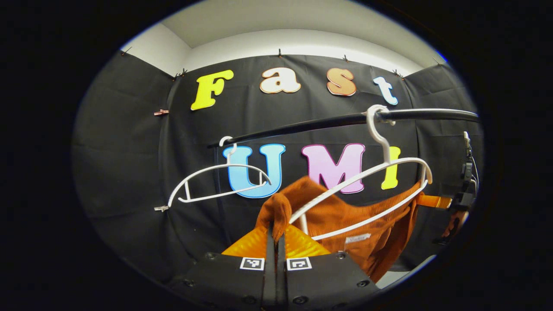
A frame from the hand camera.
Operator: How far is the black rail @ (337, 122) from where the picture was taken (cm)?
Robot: 18.4 centimeters
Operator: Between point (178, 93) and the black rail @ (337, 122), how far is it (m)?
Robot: 1.072 meters
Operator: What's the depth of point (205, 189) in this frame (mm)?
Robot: 699 millimeters
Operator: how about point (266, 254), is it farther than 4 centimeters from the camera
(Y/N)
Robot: Y
